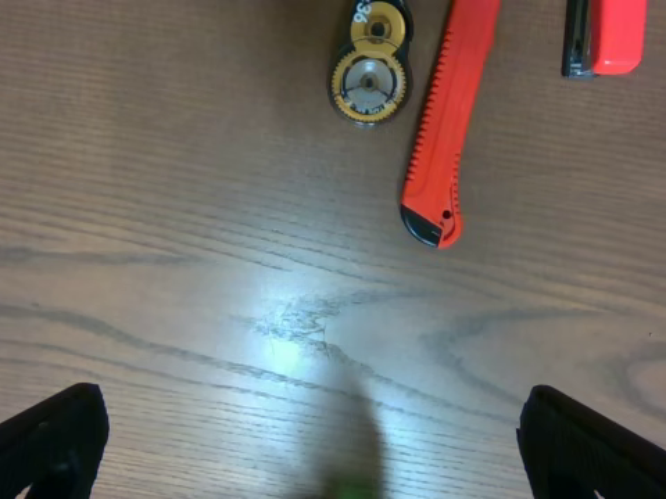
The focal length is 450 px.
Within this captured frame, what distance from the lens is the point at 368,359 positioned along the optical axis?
29.5cm

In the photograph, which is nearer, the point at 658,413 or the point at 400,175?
the point at 400,175

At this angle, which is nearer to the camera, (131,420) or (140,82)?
(140,82)

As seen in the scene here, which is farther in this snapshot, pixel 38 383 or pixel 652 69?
pixel 38 383

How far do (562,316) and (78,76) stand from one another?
1.084 feet

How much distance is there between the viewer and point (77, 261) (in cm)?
28.3

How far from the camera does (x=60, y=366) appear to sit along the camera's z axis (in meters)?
0.299

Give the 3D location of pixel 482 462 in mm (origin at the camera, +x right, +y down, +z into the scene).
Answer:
(101, 145, 310)

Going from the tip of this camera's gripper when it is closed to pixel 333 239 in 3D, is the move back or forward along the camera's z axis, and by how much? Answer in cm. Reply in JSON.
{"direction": "forward", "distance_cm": 18.4}

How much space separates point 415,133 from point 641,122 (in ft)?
0.417

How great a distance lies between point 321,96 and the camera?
0.859 feet

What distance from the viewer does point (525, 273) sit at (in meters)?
0.283

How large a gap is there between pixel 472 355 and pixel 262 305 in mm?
138

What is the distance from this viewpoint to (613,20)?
216 millimetres

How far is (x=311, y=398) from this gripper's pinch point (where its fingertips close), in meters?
0.217

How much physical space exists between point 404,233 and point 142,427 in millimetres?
225

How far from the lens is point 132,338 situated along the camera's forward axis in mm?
294

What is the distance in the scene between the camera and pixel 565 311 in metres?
0.287

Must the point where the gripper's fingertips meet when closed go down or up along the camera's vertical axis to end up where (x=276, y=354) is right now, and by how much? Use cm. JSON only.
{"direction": "down", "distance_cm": 3.5}

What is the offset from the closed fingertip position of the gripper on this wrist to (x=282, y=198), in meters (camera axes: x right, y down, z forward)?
(-0.025, -0.065, 0.179)

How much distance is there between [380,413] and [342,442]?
35 mm

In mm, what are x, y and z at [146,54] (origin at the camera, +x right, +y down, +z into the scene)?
(-110, -114, 257)

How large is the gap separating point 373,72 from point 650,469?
0.225 metres

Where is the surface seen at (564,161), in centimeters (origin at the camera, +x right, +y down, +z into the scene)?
(13.4, -5.1, 26.8)

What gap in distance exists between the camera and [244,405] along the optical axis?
0.303 m
